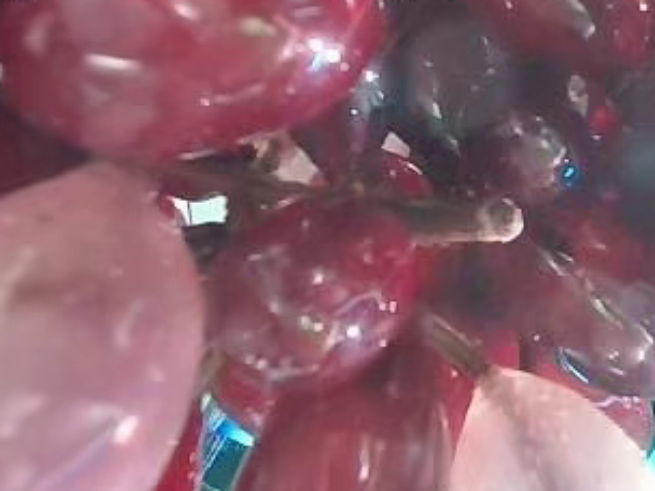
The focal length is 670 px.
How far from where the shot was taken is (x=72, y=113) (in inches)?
3.02

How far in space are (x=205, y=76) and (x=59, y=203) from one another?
2.1 cm

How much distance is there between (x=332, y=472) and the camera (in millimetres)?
86

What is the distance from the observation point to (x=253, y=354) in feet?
0.275

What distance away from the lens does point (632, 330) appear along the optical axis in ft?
0.281

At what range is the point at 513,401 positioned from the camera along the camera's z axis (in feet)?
0.288

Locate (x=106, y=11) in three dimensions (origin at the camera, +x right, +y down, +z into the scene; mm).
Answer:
(-21, -23, 71)

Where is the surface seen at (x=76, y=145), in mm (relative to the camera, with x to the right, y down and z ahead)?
(-26, -11, 80)

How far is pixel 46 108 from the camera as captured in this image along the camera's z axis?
78mm

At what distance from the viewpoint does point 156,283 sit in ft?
0.254

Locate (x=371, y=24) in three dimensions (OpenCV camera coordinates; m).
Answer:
(0.005, -0.025, 0.076)

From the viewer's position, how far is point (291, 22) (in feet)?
0.235

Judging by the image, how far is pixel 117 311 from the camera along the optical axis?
0.075 metres
